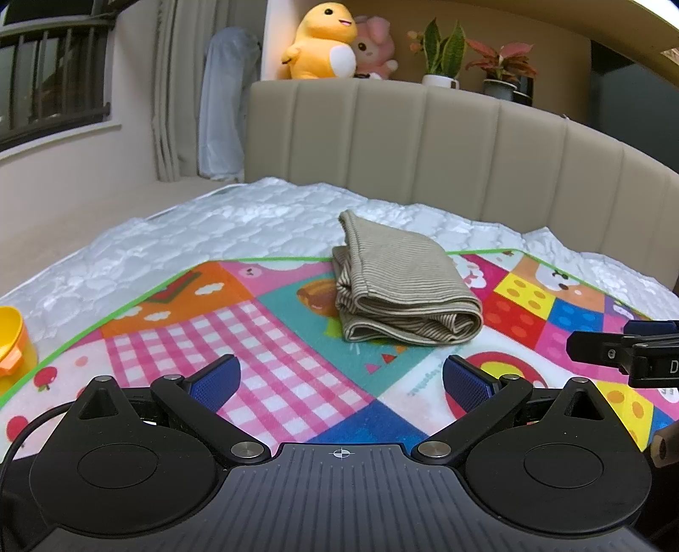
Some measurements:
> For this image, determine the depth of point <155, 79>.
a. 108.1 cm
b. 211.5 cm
a. 108.1 cm
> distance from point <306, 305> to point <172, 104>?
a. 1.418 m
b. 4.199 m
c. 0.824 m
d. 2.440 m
a. 1.418 m
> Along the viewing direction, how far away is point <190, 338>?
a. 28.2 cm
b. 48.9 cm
a. 28.2 cm
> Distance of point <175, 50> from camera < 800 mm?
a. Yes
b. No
b. No
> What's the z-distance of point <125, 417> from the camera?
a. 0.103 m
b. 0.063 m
b. 0.063 m
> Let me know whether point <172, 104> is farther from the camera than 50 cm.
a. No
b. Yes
b. Yes
